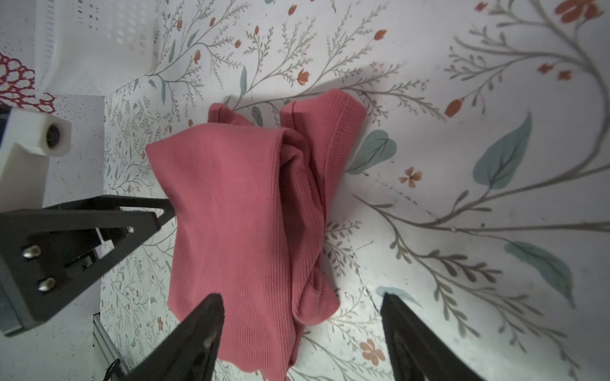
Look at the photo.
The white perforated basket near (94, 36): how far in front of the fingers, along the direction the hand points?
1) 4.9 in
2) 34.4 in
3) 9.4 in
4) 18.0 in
3
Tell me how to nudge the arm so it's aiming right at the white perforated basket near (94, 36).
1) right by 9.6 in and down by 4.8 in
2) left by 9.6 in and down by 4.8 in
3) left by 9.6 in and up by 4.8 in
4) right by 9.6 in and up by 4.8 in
3
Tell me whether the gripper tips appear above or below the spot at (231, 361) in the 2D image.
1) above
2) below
1
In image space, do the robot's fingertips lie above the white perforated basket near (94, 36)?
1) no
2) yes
1
